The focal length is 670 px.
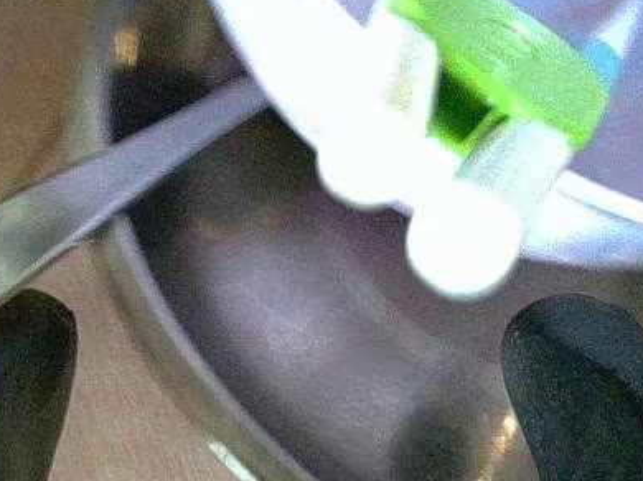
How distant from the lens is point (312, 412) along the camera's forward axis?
0.389 ft

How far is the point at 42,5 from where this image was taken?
0.17 metres

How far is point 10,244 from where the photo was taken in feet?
0.28

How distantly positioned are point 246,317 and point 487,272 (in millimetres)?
64

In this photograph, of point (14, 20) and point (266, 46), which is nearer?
point (266, 46)

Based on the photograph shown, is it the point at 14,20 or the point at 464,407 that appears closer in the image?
the point at 464,407

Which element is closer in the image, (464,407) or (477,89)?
(477,89)

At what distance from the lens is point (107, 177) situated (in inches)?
3.91

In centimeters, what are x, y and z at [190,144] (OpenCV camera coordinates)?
(-2.3, -1.6, 11.4)

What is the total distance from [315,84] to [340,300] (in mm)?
49

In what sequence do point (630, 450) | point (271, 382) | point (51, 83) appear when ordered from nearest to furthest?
point (630, 450)
point (271, 382)
point (51, 83)

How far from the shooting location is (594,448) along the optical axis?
0.253 ft

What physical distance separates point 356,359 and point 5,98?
0.10 m

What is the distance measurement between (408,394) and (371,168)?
0.06m

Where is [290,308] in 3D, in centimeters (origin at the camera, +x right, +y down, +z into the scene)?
(-0.6, 1.4, 13.0)

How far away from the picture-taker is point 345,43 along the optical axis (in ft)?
0.30

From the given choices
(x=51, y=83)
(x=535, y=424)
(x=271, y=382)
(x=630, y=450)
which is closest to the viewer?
(x=630, y=450)

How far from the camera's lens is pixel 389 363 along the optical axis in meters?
0.13

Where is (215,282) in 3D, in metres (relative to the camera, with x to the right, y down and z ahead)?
(-0.021, 0.008, 0.126)

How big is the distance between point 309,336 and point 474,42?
6.2 cm

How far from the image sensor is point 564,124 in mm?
85

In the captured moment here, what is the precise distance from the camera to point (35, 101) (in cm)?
15.0
